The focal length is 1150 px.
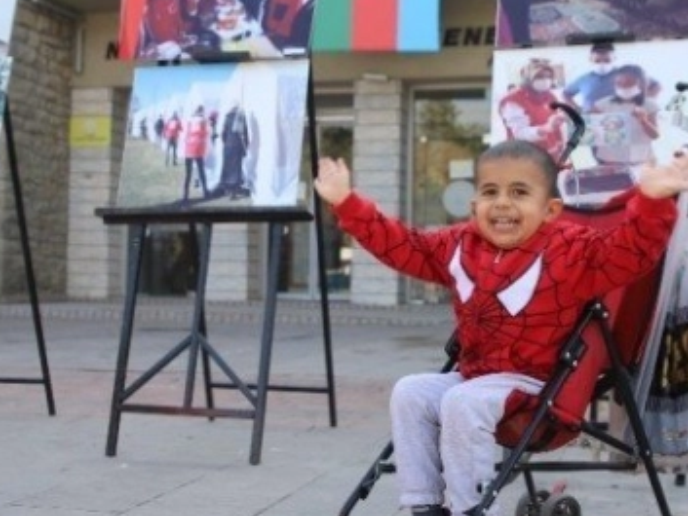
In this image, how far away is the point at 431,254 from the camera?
328 cm

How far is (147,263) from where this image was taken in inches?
741

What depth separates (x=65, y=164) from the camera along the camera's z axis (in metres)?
18.7

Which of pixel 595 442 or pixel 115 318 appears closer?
pixel 595 442

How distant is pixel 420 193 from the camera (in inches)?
686

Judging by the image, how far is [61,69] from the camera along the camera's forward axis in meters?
18.4

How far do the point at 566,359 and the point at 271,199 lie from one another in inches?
100

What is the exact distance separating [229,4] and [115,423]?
6.81 ft

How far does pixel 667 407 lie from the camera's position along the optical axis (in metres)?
3.31

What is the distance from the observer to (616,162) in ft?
17.8

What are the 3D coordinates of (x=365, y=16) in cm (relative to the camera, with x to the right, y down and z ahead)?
(29, -323, 1533)

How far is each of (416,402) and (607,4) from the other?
342 centimetres

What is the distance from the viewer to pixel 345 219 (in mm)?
3215

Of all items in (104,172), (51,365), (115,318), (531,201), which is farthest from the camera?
(104,172)

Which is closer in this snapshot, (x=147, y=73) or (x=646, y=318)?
(x=646, y=318)

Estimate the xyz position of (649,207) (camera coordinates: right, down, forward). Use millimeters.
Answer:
(751, -124, 2782)

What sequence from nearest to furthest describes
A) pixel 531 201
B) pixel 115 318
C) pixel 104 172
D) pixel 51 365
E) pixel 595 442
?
pixel 531 201
pixel 595 442
pixel 51 365
pixel 115 318
pixel 104 172

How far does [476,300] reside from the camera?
312 centimetres

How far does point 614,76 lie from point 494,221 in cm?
283

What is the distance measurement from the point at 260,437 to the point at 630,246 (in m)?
2.57

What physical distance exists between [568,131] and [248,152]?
157cm

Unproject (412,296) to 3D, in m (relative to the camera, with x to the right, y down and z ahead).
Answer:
(1.03, 0.59, 17.33)

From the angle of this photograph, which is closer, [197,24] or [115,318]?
[197,24]
